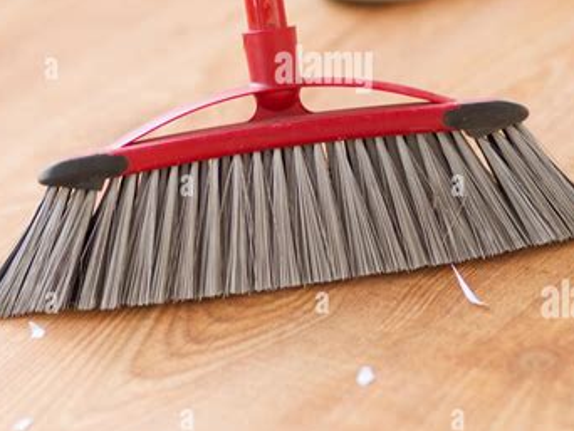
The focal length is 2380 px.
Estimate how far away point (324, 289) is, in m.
1.391
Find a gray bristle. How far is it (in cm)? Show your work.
Location: (291, 222)
Edges: (4, 262), (573, 186)
Apparent size = √((573 − 4)² + (262 − 186)²) = 574 px
True size ≈ 33.3 cm
Distance = focal length × true size / apparent size = 2380 × 33.3 / 574 = 138.1 cm
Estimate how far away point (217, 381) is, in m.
1.335
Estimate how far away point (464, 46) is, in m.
1.602
